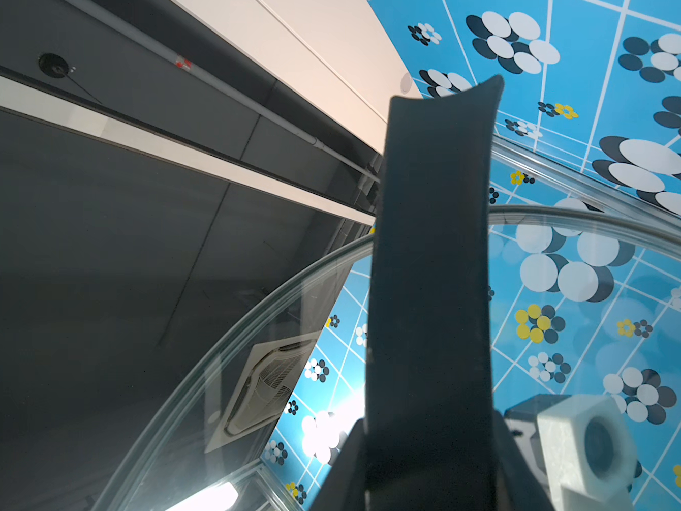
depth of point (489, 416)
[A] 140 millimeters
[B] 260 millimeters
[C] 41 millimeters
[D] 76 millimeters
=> D
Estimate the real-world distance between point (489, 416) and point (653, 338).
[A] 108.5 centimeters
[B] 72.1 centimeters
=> B
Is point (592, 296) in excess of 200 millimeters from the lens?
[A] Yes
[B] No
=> A
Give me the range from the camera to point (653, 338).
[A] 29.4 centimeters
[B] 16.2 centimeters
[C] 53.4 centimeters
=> C
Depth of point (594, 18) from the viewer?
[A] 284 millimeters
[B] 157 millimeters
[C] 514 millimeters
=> A
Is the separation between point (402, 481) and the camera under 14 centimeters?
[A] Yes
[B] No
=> A
